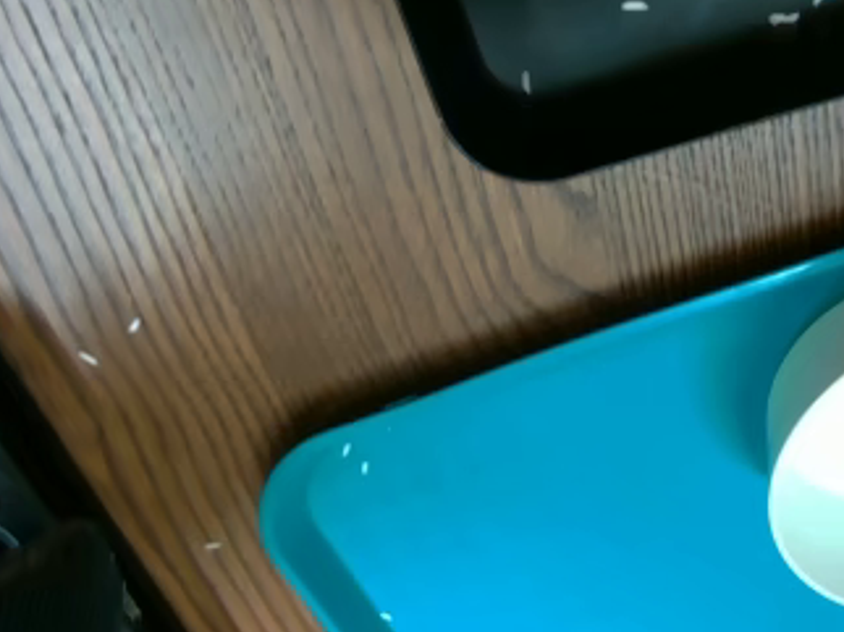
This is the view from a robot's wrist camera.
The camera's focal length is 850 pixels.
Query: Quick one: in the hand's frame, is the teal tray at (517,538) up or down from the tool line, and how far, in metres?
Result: down: 0.167 m
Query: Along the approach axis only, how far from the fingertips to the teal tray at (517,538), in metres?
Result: 0.179 m
